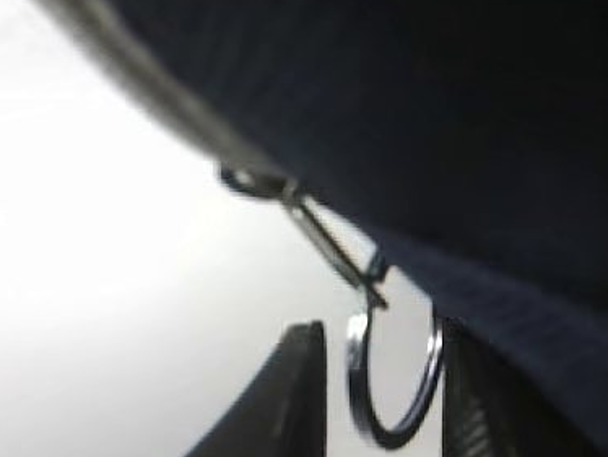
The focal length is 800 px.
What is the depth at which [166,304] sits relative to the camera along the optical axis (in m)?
0.23

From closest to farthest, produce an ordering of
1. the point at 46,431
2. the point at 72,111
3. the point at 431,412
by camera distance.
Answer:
the point at 431,412
the point at 46,431
the point at 72,111

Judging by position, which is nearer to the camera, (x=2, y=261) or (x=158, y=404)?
(x=158, y=404)

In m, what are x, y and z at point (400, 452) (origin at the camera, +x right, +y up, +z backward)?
(0.021, -0.048, -0.172)

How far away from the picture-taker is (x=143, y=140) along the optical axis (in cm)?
27.2

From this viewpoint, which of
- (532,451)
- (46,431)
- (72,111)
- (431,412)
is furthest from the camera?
(72,111)

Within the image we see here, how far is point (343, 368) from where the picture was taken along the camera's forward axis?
0.19 meters

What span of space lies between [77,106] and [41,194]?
0.04 m

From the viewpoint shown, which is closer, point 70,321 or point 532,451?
point 532,451

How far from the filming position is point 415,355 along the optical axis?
0.596 feet

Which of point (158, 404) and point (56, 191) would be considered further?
point (56, 191)

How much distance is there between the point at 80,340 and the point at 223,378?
53 mm

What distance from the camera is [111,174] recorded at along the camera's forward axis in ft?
0.89

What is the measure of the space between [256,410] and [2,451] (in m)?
0.16

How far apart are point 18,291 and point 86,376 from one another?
0.153ft

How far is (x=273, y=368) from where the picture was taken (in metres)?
0.10

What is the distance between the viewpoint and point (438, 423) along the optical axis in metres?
0.17

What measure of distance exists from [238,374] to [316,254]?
3.7 centimetres

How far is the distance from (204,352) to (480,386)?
12.9cm

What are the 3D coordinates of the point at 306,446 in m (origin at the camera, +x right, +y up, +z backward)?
(0.000, -0.027, -0.099)

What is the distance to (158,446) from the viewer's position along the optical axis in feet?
0.68

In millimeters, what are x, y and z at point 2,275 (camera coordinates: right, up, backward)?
(-95, -15, -267)

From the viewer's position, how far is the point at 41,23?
34.0cm
